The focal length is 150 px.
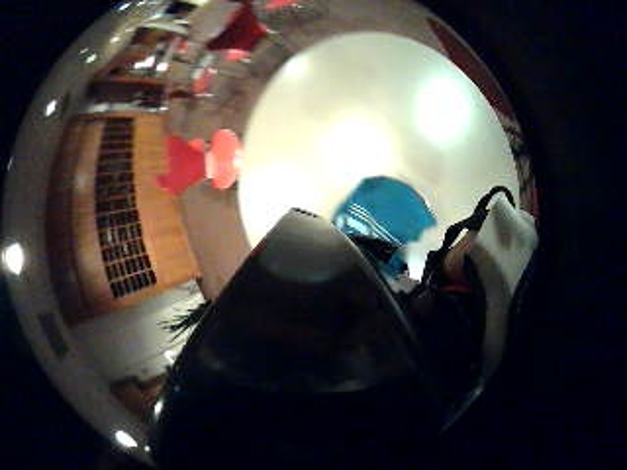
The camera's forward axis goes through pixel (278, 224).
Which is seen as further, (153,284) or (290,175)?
(153,284)

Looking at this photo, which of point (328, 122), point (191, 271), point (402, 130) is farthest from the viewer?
point (191, 271)

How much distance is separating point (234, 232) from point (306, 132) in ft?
6.428

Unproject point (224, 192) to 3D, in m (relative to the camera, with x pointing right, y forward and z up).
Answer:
(-0.767, 2.080, 0.459)

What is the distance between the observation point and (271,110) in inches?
15.41

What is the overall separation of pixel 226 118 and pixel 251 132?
1.831 meters

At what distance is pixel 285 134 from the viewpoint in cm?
38.7

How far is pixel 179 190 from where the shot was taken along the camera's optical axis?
1148mm

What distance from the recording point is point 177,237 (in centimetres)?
301.8

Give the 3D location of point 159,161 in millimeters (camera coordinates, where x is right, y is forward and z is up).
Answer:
(-2782, 2814, 1493)

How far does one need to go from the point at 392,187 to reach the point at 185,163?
4.773ft

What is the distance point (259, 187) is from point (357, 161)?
0.303 m

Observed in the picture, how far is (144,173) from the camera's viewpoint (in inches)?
99.68

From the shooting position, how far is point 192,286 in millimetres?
3243

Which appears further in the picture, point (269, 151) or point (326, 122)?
point (269, 151)

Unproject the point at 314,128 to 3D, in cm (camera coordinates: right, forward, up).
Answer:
(9.1, 33.4, 24.2)

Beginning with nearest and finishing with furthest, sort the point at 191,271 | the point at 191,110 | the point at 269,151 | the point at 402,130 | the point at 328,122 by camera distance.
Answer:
the point at 402,130, the point at 328,122, the point at 269,151, the point at 191,110, the point at 191,271

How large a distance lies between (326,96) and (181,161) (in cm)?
128.1

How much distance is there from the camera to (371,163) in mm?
277

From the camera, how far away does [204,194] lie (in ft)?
7.841

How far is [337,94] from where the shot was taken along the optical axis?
0.883 feet

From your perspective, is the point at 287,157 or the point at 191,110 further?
the point at 191,110

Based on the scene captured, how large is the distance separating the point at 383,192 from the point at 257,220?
0.390 metres
